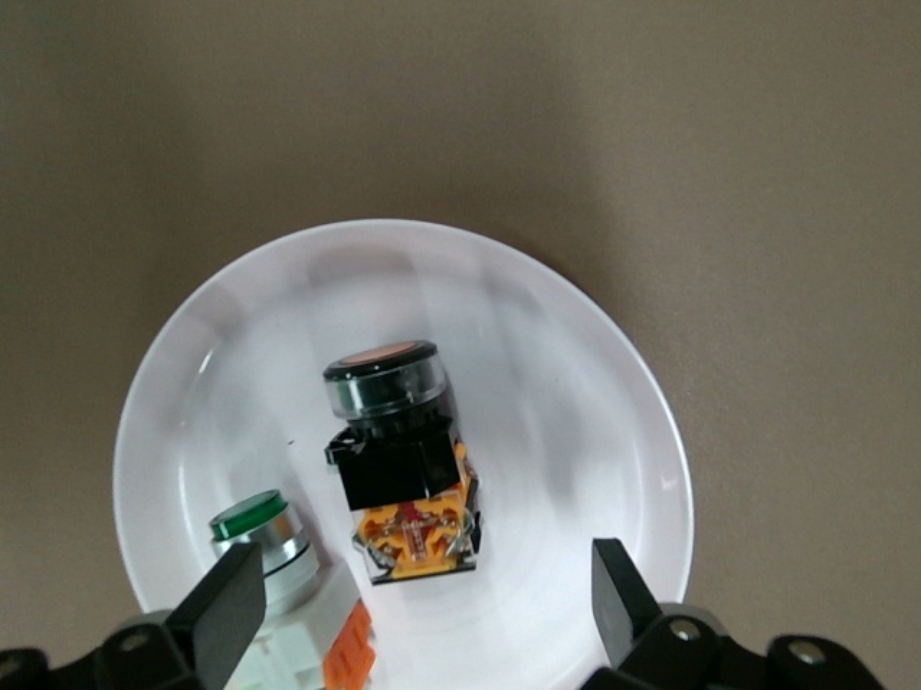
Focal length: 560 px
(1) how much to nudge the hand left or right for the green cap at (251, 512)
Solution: left 5.5 centimetres
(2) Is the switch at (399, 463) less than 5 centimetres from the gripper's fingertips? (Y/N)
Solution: Y
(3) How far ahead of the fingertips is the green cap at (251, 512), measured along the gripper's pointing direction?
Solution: 0.8 centimetres
